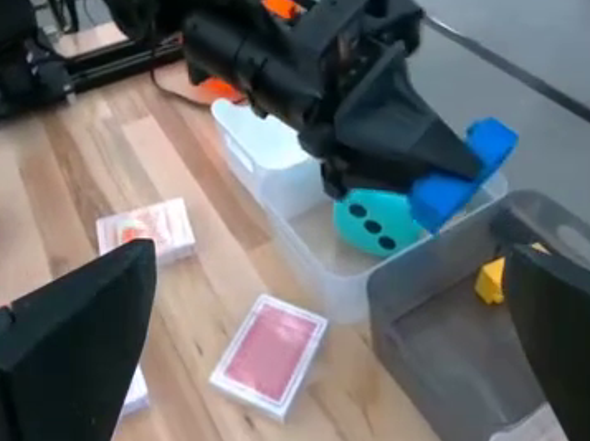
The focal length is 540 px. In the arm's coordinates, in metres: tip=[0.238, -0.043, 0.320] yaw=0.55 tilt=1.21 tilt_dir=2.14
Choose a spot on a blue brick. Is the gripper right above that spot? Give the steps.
Blue brick: pixel (435, 202)
Where the gripper would land: below the image
Offset right in the image ≈ 0.068 m
Offset up in the image ≈ 0.143 m
Image right, in the arm's axes = (cos(yaw), sin(yaw)) = (cos(0.55), sin(0.55)) = (0.853, 0.523)
Image up, in the arm's axes = (-sin(yaw), cos(yaw)) = (-0.523, 0.853)
Move = offset right · image right + offset up · image up = 0.068 · (0.853, 0.523) + 0.143 · (-0.523, 0.853) = (-0.017, 0.158) m
Target = tip + move = (0.238, -0.043) + (-0.017, 0.158) = (0.221, 0.115) m
Distance to move = √((-0.017)² + 0.158²) = 0.159 m
Lined up (within 0.02 m)? 0.159 ≥ 0.02, so no
